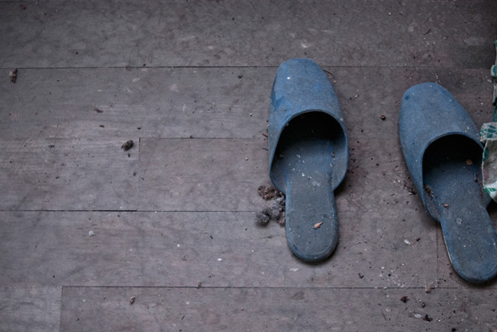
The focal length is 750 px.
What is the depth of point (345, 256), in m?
0.90
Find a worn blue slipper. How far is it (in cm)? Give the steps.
Location: (306, 156)
Edge pixels: (300, 59), (315, 260)
Size in the image = sqrt((315 - 300)**2 + (260 - 59)**2) = 202 px
True size ~ 24.5 cm
Depth = focal length * true size / size in the image = 750 * 24.5 / 202 = 91.0 cm
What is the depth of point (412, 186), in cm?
91.2
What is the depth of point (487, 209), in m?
0.91
